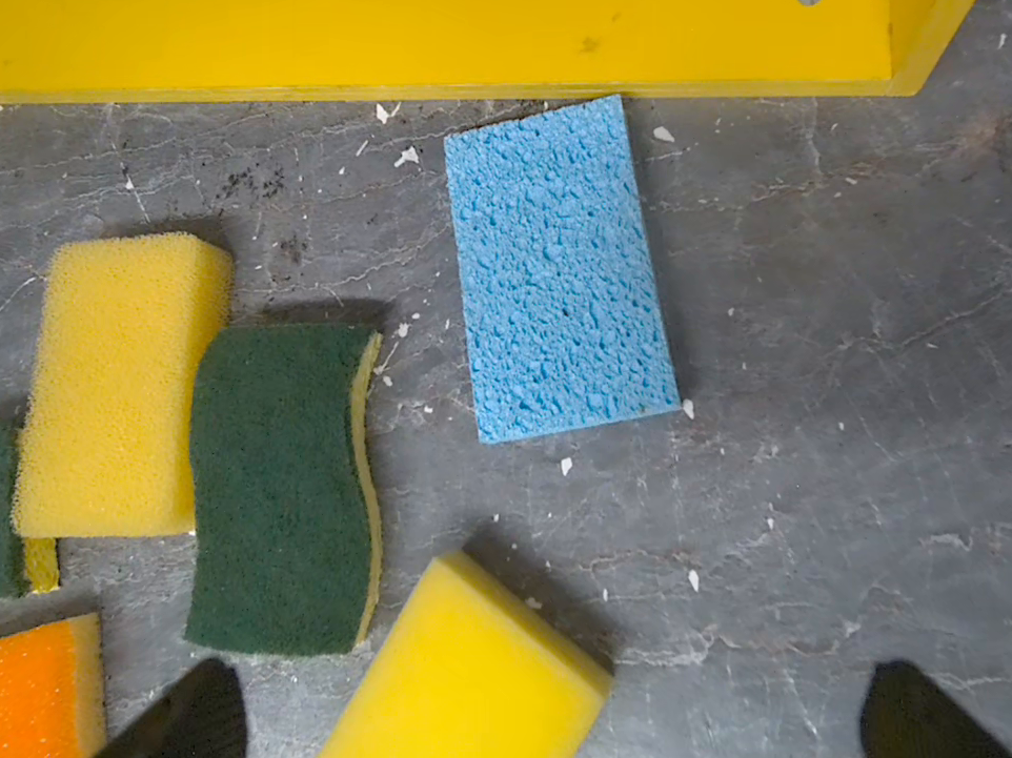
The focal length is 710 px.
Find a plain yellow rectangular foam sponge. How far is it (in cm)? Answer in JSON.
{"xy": [456, 740], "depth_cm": 22.8}
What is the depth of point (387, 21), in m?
0.317
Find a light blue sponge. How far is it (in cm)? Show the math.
Pixel: (568, 346)
Edges: (521, 120), (581, 426)
Span in pixels = sqrt((581 - 521)**2 + (426 - 120)**2) = 312 px
Real span ~ 11.9 cm
Distance = focal length * real span / span in pixels = 710 * 11.9 / 312 = 27.1 cm
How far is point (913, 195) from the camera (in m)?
0.269
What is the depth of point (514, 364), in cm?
26.9
